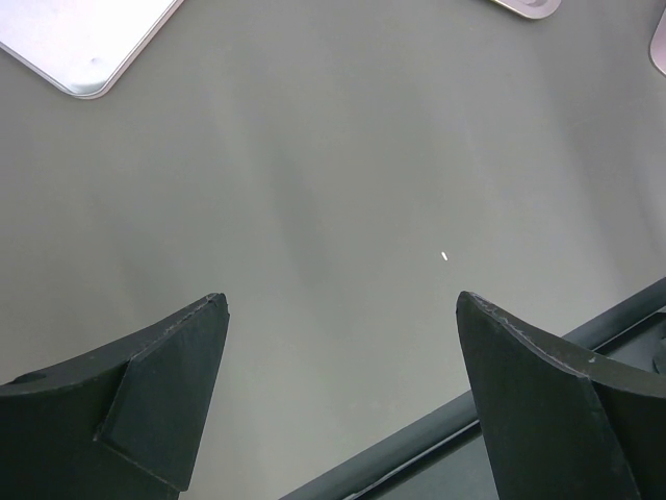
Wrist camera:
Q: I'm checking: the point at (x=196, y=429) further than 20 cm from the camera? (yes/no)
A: no
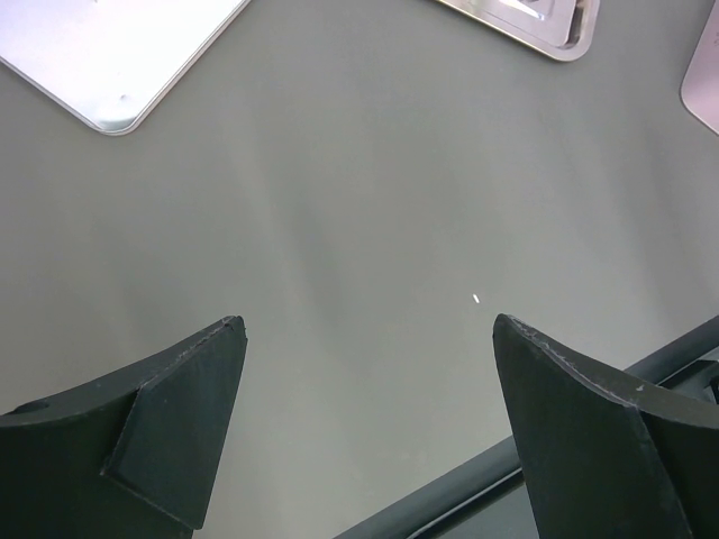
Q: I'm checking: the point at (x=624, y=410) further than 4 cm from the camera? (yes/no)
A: yes
